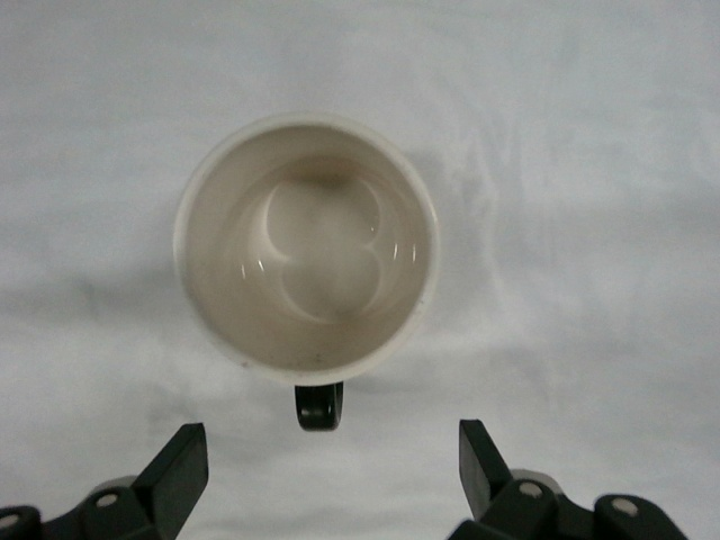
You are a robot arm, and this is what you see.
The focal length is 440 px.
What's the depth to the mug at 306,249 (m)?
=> 0.220
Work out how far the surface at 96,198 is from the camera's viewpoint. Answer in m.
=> 0.230
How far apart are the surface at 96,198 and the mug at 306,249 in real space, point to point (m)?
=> 0.118
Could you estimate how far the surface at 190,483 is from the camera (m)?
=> 0.135
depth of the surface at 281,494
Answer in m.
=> 0.243
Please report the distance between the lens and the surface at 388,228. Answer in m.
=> 0.217
